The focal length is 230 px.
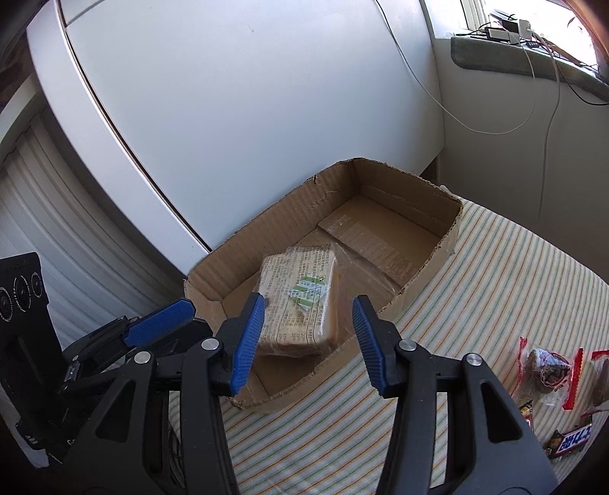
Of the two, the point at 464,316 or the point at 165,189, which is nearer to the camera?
the point at 464,316

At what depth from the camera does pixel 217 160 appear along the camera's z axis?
22.1cm

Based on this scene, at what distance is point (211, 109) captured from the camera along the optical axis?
0.632 feet

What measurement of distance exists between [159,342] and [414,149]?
53.6 cm

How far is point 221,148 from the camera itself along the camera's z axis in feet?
0.72

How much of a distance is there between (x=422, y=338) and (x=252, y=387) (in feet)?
0.52

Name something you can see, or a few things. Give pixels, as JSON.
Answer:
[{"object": "red-edged packet", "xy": [548, 369]}, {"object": "chocolate bar", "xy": [571, 442]}, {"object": "cardboard box", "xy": [381, 305]}]

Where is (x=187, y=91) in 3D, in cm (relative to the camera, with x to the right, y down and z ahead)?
(-11.3, -14.1, 16.9)

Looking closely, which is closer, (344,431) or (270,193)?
(344,431)

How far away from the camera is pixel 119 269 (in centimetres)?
29.8

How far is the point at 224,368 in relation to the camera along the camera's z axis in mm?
67

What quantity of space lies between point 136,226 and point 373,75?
1.263 feet

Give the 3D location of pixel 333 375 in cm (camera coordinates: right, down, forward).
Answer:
(2.4, 11.8, 18.1)

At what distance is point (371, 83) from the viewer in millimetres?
299

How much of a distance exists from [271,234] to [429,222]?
184 mm

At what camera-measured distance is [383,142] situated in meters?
0.37

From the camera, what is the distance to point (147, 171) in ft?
0.59

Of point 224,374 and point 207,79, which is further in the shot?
point 207,79
